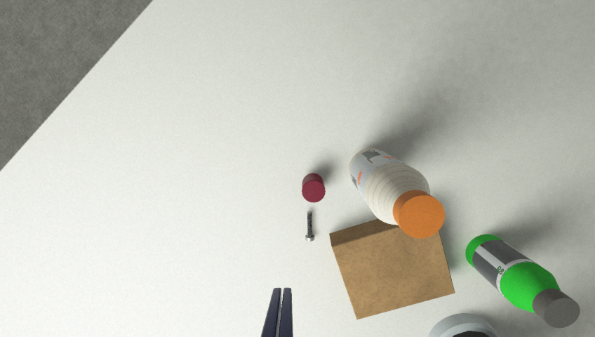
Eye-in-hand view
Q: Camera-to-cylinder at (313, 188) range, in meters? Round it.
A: Roughly 0.30 meters from the viewpoint.
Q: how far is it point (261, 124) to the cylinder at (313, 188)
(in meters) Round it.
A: It comes to 0.10 meters.
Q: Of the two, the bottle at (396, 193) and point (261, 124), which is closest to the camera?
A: The bottle at (396, 193) is nearer the lens.
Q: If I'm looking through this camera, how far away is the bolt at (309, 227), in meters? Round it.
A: It's about 0.34 meters away.
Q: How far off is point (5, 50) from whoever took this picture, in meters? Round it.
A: Somewhere near 1.18 meters.
